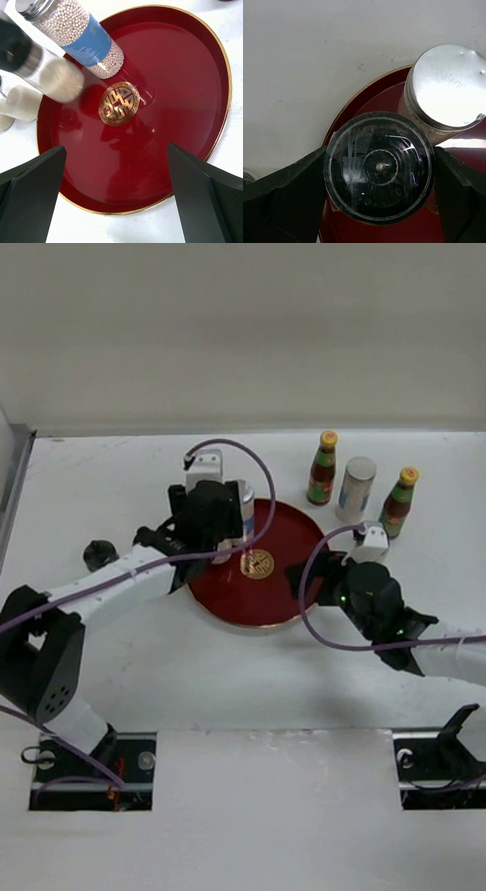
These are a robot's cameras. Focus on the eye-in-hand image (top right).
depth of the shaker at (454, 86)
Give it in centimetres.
The shaker at (454, 86) sits about 15.0 cm away.
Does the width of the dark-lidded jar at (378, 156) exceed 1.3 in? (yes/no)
Yes.
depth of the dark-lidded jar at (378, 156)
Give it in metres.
Close to 0.131 m.
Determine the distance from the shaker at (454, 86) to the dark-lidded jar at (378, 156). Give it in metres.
Looks like 0.066 m.
